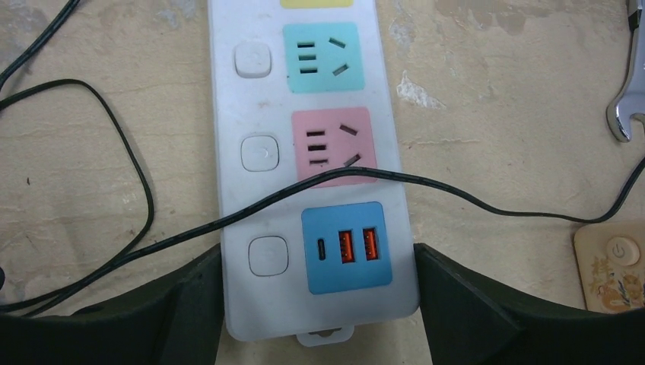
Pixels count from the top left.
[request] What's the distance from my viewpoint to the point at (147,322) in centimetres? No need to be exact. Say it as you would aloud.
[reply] seven centimetres
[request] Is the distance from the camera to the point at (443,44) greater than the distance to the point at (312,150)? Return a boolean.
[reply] true
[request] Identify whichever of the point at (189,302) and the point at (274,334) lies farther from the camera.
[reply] the point at (274,334)
